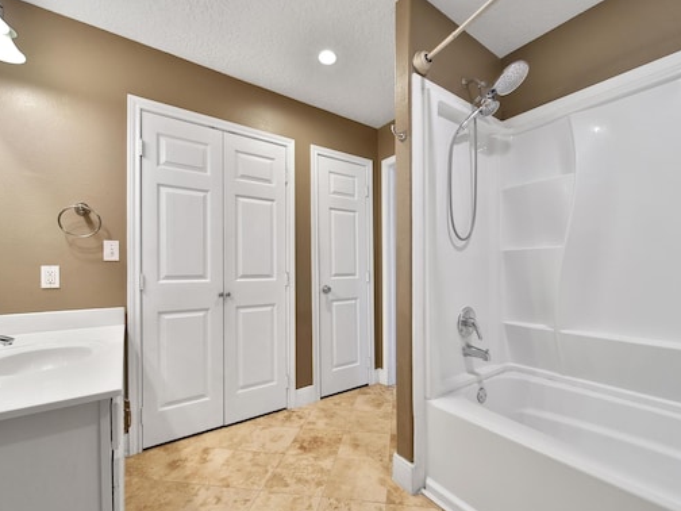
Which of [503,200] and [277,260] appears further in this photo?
[277,260]

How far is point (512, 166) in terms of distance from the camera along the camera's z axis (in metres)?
1.84

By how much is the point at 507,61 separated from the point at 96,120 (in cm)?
251

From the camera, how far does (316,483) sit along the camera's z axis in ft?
4.83

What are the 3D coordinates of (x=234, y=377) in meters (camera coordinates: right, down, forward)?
(-0.72, 0.86, 2.09)

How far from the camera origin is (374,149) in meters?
2.89

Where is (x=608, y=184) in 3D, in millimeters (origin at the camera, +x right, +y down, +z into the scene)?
(1359, -354, 1428)

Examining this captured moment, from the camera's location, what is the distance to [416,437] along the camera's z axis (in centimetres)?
139

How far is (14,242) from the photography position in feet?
5.17

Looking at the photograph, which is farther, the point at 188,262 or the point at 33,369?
the point at 188,262

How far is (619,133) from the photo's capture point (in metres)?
1.41

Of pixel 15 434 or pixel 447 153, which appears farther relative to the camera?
pixel 447 153

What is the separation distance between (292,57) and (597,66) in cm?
175

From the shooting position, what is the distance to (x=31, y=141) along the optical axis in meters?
1.64

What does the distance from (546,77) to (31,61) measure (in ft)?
9.17

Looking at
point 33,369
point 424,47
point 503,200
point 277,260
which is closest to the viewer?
point 33,369

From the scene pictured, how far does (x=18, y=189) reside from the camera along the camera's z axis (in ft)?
5.24

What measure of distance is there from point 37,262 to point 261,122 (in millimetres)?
1554

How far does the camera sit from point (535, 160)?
1.74 meters

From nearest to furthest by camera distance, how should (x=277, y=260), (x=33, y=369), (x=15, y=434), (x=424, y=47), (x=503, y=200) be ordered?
(x=15, y=434) < (x=33, y=369) < (x=424, y=47) < (x=503, y=200) < (x=277, y=260)

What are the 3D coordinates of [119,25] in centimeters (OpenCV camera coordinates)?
(-121, -127, 180)

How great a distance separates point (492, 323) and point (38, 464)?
1.95m

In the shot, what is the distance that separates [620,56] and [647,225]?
0.88m
